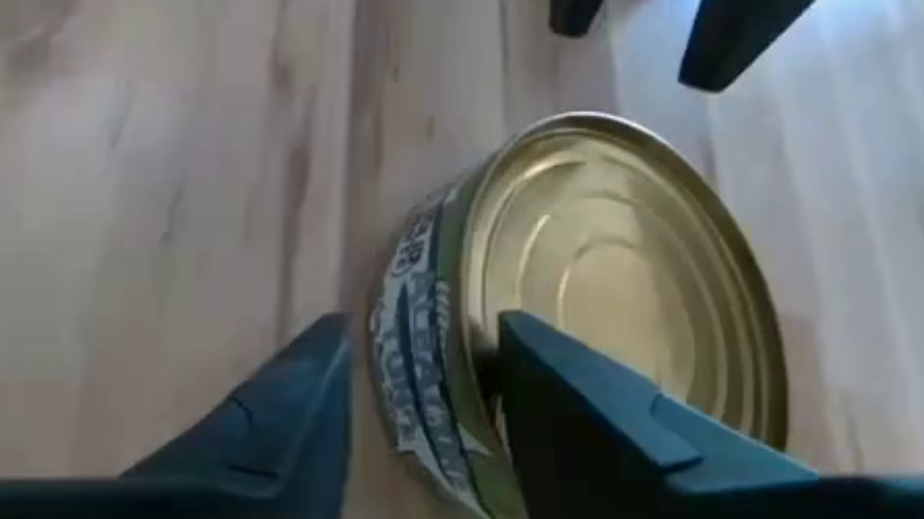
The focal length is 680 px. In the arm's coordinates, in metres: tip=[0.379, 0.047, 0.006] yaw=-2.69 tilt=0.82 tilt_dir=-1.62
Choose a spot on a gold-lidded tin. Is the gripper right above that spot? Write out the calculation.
Gold-lidded tin: at (583, 234)
Spot straight below the gripper: (435, 340)
Error right in the picture ~ 0.023 m
Error up in the picture ~ 0.019 m
Picture right, in the arm's axes = (cos(yaw), sin(yaw)) = (cos(-2.69), sin(-2.69)) = (-0.900, -0.436)
Picture up, in the arm's axes = (-sin(yaw), cos(yaw)) = (0.436, -0.900)
Move = error right * picture right + error up * picture up = 0.023 * (-0.900, -0.436) + 0.019 * (0.436, -0.900) = (-0.012, -0.027) m
Target = tip + move = (0.379, 0.047) + (-0.012, -0.027) = (0.367, 0.020) m
Distance to move = sqrt((-0.012)**2 + (-0.027)**2) = 0.030 m
Lined up (within 0.02 m)? 0.030 >= 0.02, so no
